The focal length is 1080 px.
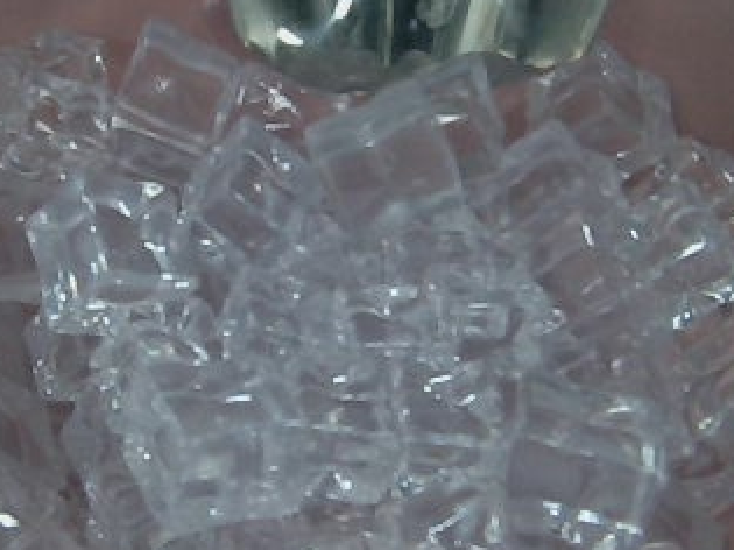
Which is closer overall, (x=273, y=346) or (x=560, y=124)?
(x=273, y=346)

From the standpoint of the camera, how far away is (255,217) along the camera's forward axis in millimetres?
211

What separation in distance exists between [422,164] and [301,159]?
0.080 ft

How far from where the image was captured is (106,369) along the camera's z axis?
18.6 centimetres

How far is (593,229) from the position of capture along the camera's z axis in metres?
0.218

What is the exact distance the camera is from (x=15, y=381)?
184mm

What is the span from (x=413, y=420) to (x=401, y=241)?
0.039 m

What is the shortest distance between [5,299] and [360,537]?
0.076 meters

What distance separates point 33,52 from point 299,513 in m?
0.113

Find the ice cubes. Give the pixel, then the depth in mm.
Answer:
[318,455], 182 mm

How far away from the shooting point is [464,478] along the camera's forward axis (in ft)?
0.605

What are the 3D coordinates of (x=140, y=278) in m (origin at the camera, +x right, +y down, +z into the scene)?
(-0.041, 0.001, 0.194)

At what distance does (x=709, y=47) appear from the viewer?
0.764 feet

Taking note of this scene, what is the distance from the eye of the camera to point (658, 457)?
189 mm

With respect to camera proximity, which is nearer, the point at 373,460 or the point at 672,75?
the point at 373,460

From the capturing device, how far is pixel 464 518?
0.590 ft

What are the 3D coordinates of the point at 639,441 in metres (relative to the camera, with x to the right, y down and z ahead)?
(0.046, 0.028, 0.189)

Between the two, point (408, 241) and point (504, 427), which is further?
point (408, 241)
